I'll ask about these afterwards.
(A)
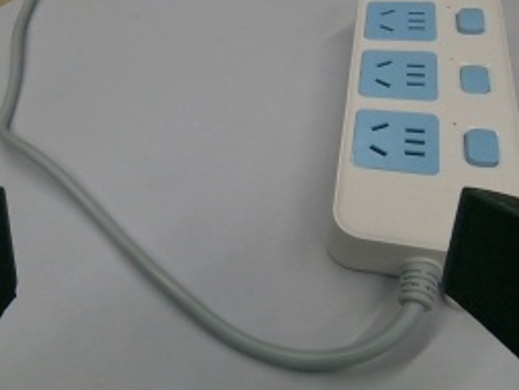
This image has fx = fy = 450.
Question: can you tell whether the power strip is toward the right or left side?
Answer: right

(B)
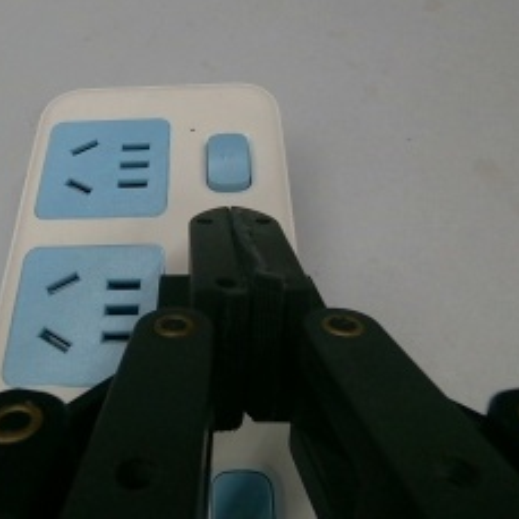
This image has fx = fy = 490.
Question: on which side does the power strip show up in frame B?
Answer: left

